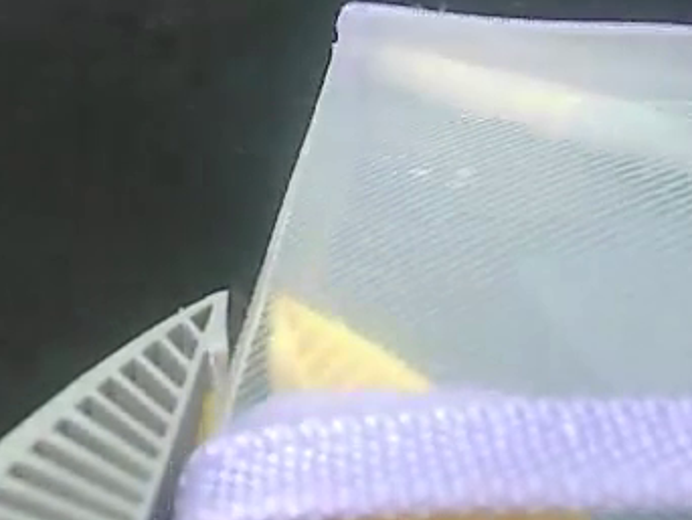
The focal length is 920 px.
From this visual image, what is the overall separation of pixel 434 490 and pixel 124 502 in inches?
1.20

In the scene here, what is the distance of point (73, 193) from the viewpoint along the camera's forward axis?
25.1cm

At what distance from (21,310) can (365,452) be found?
0.611 ft

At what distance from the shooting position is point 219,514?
90 millimetres

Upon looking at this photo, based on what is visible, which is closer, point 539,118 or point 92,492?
point 92,492

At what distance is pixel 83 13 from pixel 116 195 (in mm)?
51

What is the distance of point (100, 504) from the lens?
0.300ft

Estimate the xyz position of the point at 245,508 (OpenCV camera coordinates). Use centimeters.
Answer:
(-0.9, 2.3, 8.8)

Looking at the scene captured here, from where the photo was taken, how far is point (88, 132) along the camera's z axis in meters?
0.251

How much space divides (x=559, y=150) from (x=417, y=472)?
0.461 ft

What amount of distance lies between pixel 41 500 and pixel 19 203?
175 mm

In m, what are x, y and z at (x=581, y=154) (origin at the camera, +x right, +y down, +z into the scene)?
(0.054, -0.024, 0.211)

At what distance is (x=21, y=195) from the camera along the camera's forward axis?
25.0 centimetres

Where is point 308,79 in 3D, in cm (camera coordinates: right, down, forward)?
(-1.1, -5.0, 25.5)

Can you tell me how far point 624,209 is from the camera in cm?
19.9

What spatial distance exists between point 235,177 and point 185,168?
0.046ft

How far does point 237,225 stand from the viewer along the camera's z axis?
0.255m

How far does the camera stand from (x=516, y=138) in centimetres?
21.6

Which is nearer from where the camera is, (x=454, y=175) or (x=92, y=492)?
(x=92, y=492)

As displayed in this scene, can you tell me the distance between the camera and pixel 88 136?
0.251 meters
